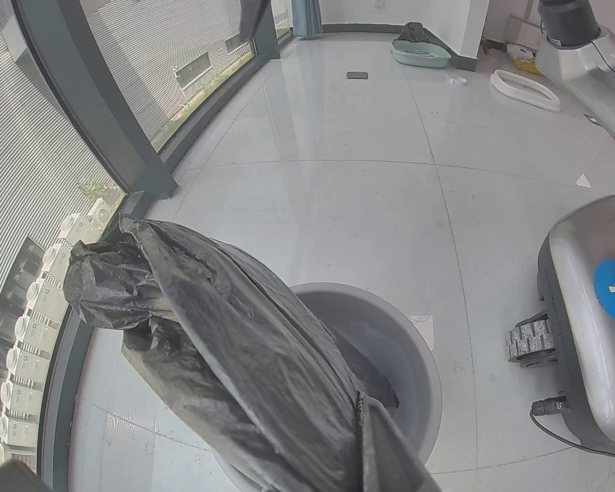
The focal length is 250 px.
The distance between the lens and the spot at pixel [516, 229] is 52.0 cm.
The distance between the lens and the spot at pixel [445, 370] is 37.2 cm.
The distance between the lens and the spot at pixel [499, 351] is 36.5 cm.
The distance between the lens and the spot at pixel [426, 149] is 75.2 cm.
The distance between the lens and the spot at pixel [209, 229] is 67.0 cm.
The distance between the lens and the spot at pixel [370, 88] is 108.4 cm.
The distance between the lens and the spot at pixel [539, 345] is 26.3 cm.
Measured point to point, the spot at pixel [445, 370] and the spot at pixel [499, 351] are 12.5 cm apart.
